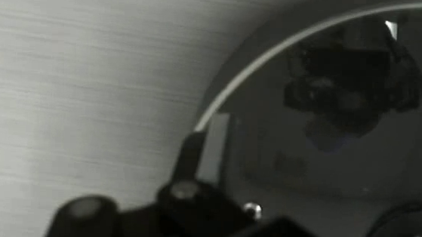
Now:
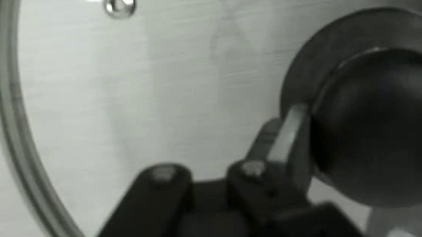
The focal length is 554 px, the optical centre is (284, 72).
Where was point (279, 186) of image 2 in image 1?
on the gripper
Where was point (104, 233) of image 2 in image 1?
on the gripper
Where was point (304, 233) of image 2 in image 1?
on the gripper
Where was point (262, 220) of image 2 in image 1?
on the gripper
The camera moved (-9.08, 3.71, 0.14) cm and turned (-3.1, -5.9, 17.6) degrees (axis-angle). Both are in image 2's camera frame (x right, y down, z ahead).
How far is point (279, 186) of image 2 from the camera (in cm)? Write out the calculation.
In image 1: it moves with the camera, so can't triangulate
Depth ≈ 11.7 cm
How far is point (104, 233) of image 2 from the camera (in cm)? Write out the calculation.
In image 1: it moves with the camera, so can't triangulate
Depth ≈ 10.1 cm
